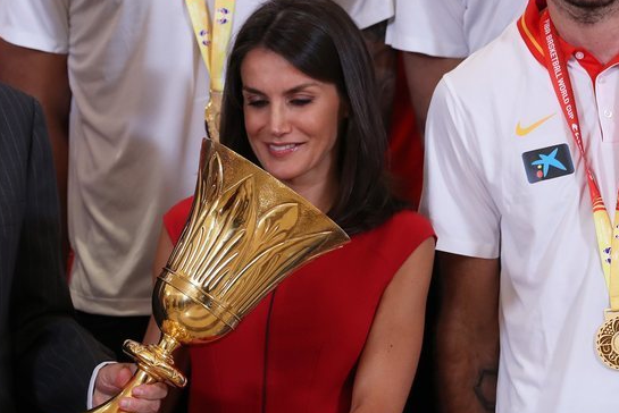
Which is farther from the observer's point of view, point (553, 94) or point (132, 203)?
point (132, 203)

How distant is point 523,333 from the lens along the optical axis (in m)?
2.97

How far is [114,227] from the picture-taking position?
372 cm

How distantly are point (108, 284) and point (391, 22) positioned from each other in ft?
3.16

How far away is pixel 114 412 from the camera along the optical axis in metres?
2.48

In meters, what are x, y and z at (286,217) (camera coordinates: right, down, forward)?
(-0.04, 0.02, 2.54)

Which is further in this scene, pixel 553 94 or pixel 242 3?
pixel 242 3

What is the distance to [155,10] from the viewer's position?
3.59 m

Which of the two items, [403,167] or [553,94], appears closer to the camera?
[553,94]

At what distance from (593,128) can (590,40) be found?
179 mm

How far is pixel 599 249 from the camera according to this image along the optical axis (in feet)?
9.53

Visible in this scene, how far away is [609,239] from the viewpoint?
2.89 m

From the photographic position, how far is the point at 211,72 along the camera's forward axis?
3520 mm

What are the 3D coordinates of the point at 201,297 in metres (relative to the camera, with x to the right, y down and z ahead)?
(-0.18, 0.15, 2.49)

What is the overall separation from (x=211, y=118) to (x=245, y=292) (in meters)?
0.73

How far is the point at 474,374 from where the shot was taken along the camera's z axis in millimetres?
3089

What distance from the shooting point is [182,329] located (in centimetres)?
250

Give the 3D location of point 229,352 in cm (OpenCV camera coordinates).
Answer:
(-15, 28, 290)

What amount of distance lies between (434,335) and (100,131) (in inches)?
39.8

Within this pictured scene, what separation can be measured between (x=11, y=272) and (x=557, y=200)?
1050mm

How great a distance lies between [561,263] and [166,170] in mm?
1119
